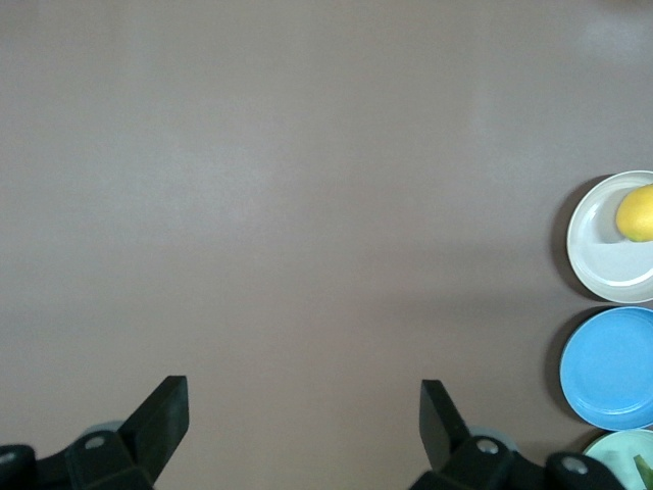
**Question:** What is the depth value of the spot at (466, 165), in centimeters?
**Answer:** Approximately 58.0 centimeters.

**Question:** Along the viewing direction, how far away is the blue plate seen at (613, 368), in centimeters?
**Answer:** Approximately 60.0 centimeters.

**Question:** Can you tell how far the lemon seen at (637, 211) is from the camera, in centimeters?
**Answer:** Approximately 54.7 centimeters.

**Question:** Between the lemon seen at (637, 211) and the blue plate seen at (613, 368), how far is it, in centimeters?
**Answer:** Approximately 24.0 centimeters.

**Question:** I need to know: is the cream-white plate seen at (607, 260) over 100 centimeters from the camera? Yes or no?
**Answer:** No.

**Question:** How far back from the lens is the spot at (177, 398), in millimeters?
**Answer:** Approximately 141 millimeters.

